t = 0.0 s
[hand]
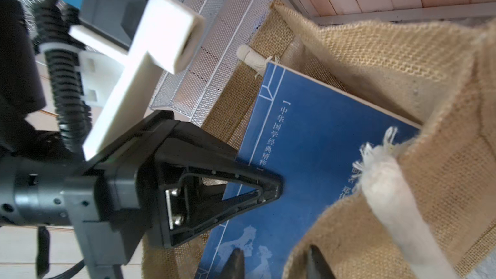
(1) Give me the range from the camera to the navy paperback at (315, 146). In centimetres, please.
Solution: 13.5
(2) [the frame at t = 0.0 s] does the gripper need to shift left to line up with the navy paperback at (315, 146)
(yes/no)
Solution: no
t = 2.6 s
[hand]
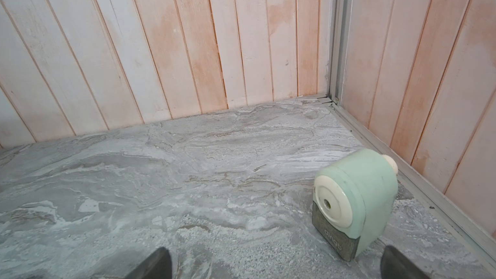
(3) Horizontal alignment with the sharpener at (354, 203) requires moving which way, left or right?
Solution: right
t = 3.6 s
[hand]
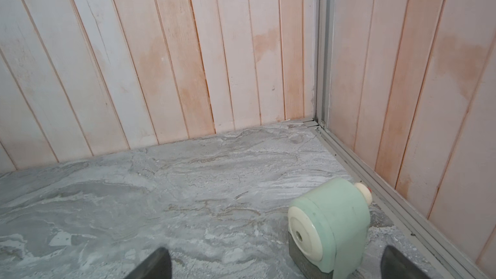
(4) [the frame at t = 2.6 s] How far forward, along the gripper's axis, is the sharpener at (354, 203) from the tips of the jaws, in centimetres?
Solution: 7.5
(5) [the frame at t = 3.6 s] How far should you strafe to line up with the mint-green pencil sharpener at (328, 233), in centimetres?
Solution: right 4.0
